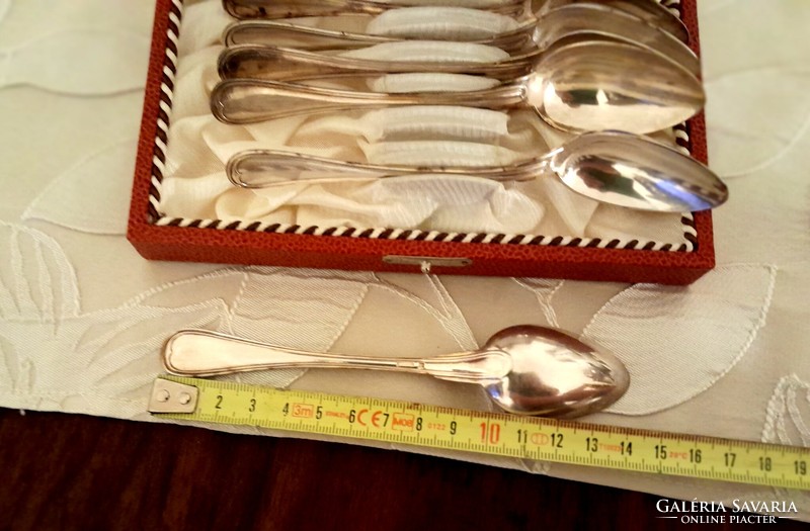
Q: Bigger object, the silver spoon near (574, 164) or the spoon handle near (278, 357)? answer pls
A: The silver spoon
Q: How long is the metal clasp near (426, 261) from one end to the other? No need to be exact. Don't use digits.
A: Twenty-six millimetres
